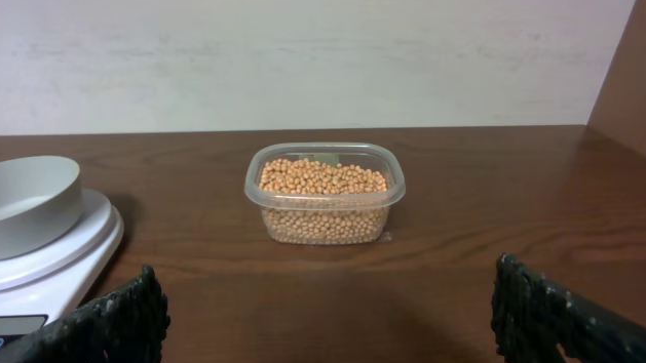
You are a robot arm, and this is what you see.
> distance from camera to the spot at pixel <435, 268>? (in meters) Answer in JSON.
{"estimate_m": 0.331}
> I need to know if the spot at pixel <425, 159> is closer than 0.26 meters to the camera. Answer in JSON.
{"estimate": false}
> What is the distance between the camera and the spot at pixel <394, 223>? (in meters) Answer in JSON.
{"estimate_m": 0.392}
